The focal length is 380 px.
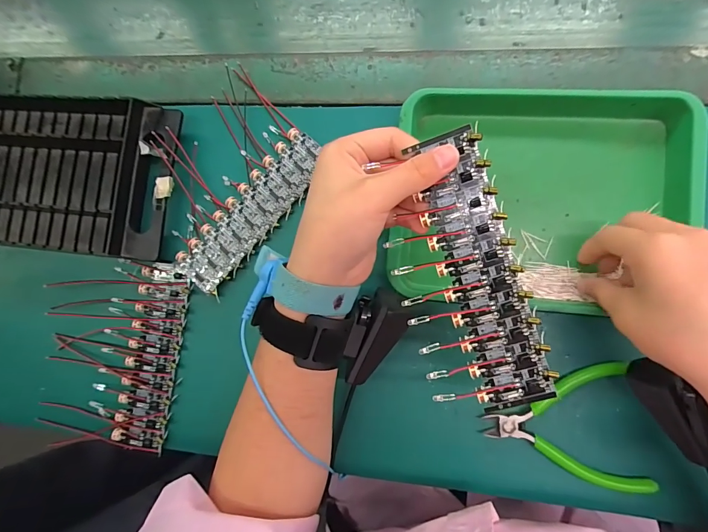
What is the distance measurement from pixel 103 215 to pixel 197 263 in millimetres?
115

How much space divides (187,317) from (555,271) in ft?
1.003

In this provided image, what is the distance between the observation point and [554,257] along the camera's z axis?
11.34 inches

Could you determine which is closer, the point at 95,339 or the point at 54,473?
the point at 95,339

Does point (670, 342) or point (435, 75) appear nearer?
point (670, 342)

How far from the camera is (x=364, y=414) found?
0.292m

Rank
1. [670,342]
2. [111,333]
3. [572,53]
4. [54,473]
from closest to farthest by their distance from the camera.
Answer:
[670,342] → [572,53] → [111,333] → [54,473]

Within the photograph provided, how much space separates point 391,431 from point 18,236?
1.277ft

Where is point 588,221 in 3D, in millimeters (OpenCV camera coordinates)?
(179, -34, 285)

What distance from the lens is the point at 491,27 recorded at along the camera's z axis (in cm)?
32.9

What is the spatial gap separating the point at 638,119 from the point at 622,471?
25.9 centimetres

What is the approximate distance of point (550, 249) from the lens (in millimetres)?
289

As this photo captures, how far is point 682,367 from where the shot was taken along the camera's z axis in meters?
0.196

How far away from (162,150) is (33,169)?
0.147m

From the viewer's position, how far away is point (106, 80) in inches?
14.71

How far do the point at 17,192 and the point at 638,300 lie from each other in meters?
0.518

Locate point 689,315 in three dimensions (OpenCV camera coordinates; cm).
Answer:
(17.6, 2.6, 19.3)

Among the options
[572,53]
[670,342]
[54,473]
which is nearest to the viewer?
[670,342]

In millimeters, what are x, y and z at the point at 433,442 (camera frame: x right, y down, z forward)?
(63, 139, 292)

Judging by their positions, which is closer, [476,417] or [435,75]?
[476,417]

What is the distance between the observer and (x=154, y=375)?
0.329 m

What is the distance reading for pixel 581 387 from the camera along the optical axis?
277 mm

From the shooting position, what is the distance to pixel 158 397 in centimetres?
32.8
